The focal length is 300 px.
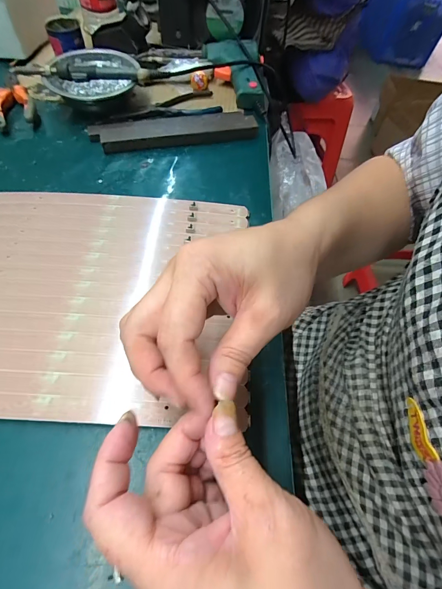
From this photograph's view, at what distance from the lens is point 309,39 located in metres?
1.023

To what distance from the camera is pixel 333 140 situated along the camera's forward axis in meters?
1.364

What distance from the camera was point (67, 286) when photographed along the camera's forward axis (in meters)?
0.271

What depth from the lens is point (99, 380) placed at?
22.5 cm

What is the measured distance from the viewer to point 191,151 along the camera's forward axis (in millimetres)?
421

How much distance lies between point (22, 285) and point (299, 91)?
1.209 m

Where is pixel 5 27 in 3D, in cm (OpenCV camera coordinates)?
(-31.8, -38.8, 47.7)

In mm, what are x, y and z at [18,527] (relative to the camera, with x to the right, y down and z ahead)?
(-123, 143, 177)

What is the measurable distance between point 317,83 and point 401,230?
110.0 centimetres

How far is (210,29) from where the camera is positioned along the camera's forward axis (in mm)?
537

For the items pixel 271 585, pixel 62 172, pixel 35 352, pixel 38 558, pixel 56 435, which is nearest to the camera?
pixel 271 585

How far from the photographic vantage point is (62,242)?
0.305 meters

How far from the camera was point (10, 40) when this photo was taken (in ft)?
1.614

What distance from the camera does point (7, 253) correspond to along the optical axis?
0.966 ft

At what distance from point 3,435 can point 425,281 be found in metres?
0.293

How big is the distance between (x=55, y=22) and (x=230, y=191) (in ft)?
1.381

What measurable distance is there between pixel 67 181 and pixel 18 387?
0.249 metres

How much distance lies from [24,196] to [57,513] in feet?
1.024

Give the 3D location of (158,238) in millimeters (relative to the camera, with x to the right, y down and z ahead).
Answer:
(-63, -54, 310)

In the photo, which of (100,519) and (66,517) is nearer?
(100,519)

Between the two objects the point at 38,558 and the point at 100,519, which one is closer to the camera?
the point at 100,519

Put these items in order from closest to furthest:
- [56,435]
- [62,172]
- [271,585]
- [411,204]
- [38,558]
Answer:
[271,585] → [38,558] → [56,435] → [411,204] → [62,172]

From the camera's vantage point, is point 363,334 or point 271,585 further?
point 363,334
